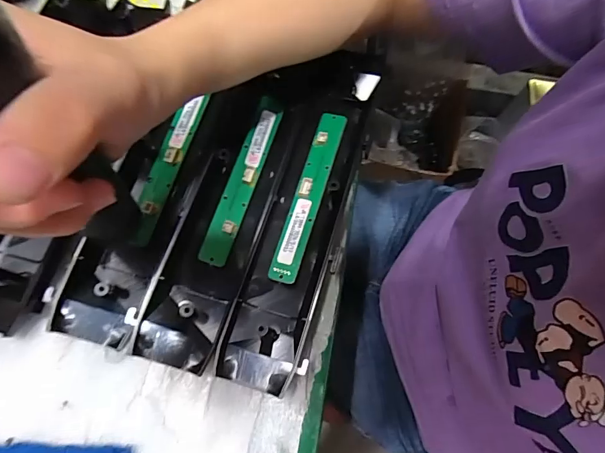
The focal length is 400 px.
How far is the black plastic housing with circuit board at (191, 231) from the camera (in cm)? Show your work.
Endpoints: (272, 73), (177, 369)
True span ≈ 22.2 cm
Span in the image = √((272 - 177)² + (369 - 73)²) = 311 px
Distance = focal length × true span / span in the image = 400 × 22.2 / 311 = 28.6 cm
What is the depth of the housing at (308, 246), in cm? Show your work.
Endpoints: (364, 54), (252, 387)
True span ≈ 26.2 cm
Span in the image = √((364 - 252)² + (387 - 54)²) = 351 px
Distance = focal length × true span / span in the image = 400 × 26.2 / 351 = 29.9 cm
